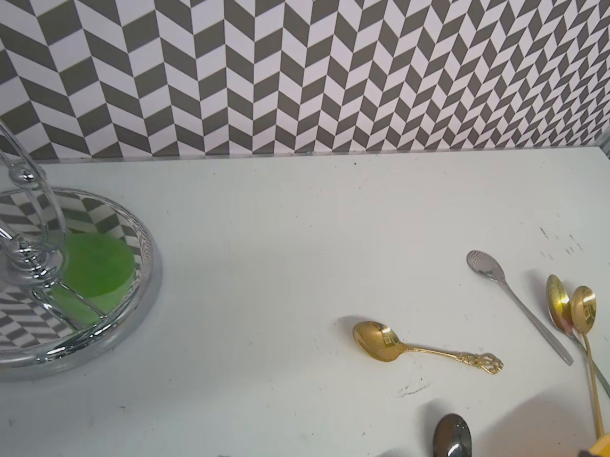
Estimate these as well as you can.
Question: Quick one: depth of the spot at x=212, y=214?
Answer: about 40.9 cm

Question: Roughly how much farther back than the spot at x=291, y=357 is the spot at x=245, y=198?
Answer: about 10.4 cm

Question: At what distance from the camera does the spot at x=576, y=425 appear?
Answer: about 30.5 cm

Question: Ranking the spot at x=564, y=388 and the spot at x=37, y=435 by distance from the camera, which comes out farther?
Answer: the spot at x=564, y=388

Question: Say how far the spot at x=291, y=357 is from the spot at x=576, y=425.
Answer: about 29.9 cm

